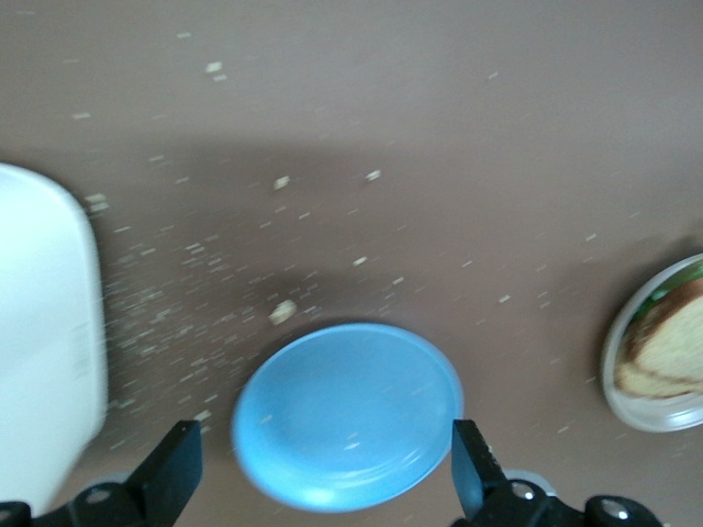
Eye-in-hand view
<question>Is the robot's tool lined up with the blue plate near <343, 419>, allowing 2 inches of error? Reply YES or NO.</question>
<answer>NO</answer>
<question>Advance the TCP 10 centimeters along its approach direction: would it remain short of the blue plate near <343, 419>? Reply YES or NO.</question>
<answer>YES</answer>
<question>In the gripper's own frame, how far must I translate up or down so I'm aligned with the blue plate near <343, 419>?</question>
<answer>down 3.9 inches</answer>
